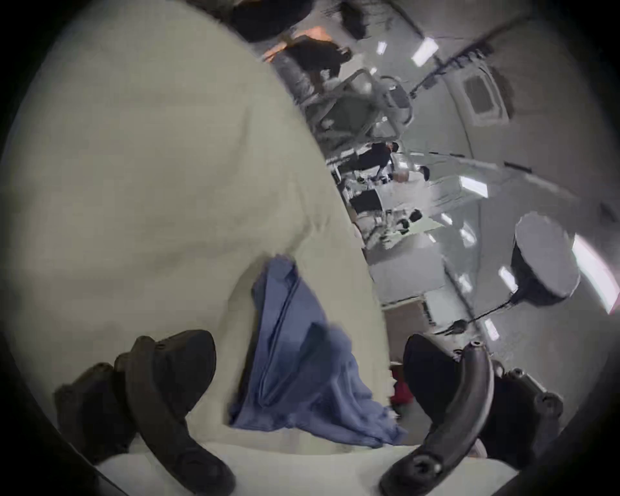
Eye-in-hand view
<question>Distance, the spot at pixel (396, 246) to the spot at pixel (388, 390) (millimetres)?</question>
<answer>The spot at pixel (396, 246) and the spot at pixel (388, 390) are 3238 millimetres apart.</answer>
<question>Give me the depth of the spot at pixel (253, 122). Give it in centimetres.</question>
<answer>In camera coordinates, the spot at pixel (253, 122) has a depth of 24.7 centimetres.</answer>
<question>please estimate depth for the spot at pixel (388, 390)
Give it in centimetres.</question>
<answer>The spot at pixel (388, 390) appears at a camera distance of 73.3 centimetres.</answer>
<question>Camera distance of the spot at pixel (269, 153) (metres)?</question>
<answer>The spot at pixel (269, 153) appears at a camera distance of 0.268 metres.</answer>
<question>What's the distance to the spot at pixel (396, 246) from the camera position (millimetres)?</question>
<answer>The estimated depth of the spot at pixel (396, 246) from the camera is 3560 millimetres.</answer>
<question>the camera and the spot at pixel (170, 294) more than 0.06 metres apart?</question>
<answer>Yes</answer>
